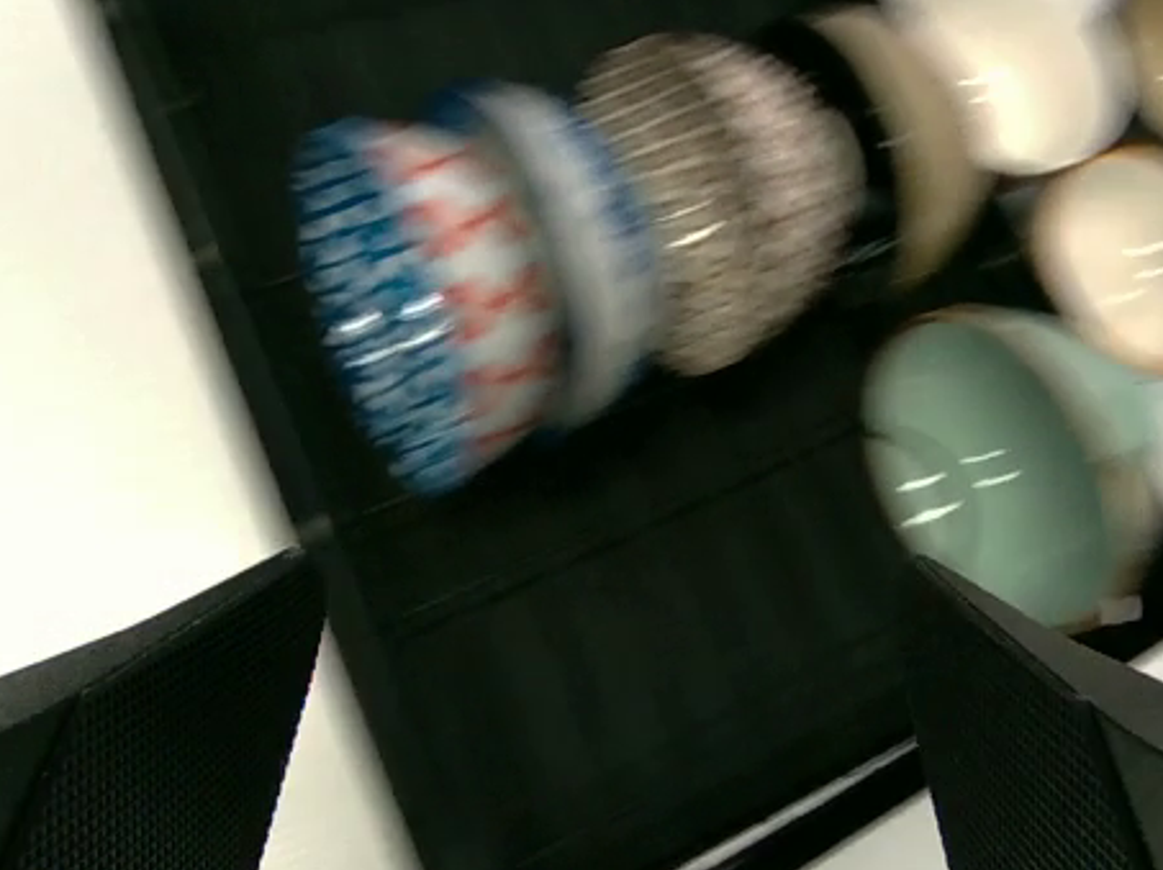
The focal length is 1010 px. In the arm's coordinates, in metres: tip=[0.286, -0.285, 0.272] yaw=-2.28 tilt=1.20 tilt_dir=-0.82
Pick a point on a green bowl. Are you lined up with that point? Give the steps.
Green bowl: pixel (989, 483)
Going straight down, the gripper lands at: (460, 685)
Gap right in the picture ≈ 0.190 m
Gap up in the picture ≈ 0.078 m
Picture right, in the arm's axes = (cos(yaw), sin(yaw)) = (cos(-2.28), sin(-2.28)) = (-0.651, -0.759)
Picture up, in the arm's axes = (-sin(yaw), cos(yaw)) = (0.759, -0.651)
Move = gap right × picture right + gap up × picture up = 0.190 × (-0.651, -0.759) + 0.078 × (0.759, -0.651) = (-0.064, -0.195) m
Target = tip + move = (0.286, -0.285) + (-0.064, -0.195) = (0.222, -0.480) m
Length of the move = √((-0.064)² + (-0.195)²) = 0.205 m
Lined up (within 0.02 m)? 0.205 ≥ 0.02, so no
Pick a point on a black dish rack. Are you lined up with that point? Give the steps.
Black dish rack: pixel (617, 650)
Going straight down, the gripper lands at: (460, 685)
Gap right in the picture ≈ 0.057 m
Gap up in the picture ≈ 0.015 m
Picture right, in the arm's axes = (cos(yaw), sin(yaw)) = (cos(-2.28), sin(-2.28)) = (-0.651, -0.759)
Picture up, in the arm's axes = (-sin(yaw), cos(yaw)) = (0.759, -0.651)
Move = gap right × picture right + gap up × picture up = 0.057 × (-0.651, -0.759) + 0.015 × (0.759, -0.651) = (-0.026, -0.053) m
Target = tip + move = (0.286, -0.285) + (-0.026, -0.053) = (0.260, -0.338) m
Length of the move = √((-0.026)² + (-0.053)²) = 0.059 m
Lined up (within 0.02 m)? 0.059 ≥ 0.02, so no
